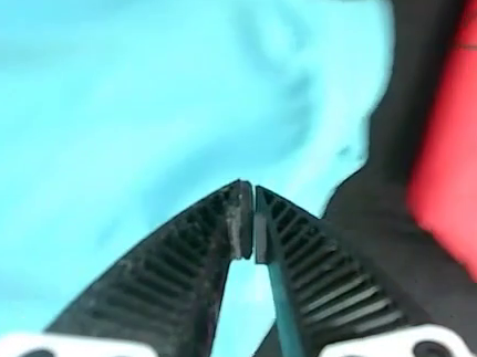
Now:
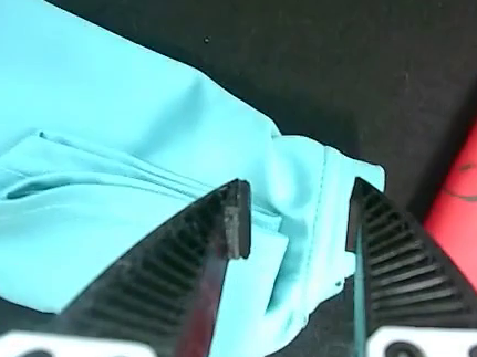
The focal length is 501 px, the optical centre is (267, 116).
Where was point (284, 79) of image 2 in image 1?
out of view
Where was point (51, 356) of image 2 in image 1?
on the gripper
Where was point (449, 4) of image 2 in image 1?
out of view
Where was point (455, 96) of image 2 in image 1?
out of view
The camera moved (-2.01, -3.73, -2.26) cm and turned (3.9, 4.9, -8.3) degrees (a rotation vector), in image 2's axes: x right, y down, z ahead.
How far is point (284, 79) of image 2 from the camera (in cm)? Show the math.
Match in image 1: out of view, so can't triangulate
Depth by eye ~ 22.0 cm
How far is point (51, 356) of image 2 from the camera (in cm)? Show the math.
Match in image 1: it moves with the camera, so can't triangulate
Depth by eye ~ 7.4 cm
